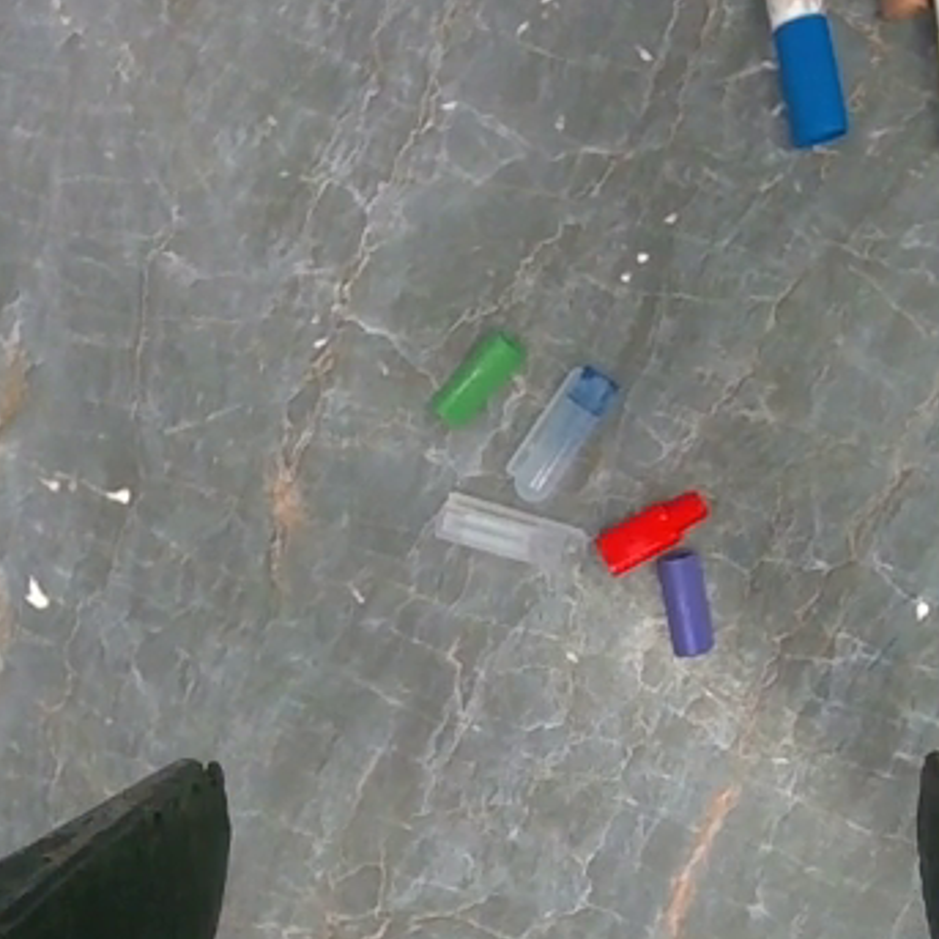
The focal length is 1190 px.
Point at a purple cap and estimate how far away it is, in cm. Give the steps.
Location: (680, 565)
Edges: (676, 550), (697, 655)
Span in pixels = √((697 − 676)² + (655 − 550)²) = 107 px
Actual span ≈ 3.2 cm
Distance = focal length × actual span / span in pixels = 1190 × 3.2 / 107 = 35.6 cm
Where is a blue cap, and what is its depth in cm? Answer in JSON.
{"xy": [800, 39], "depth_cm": 31.5}
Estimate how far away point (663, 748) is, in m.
0.372
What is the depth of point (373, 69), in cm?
34.7
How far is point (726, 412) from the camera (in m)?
0.350
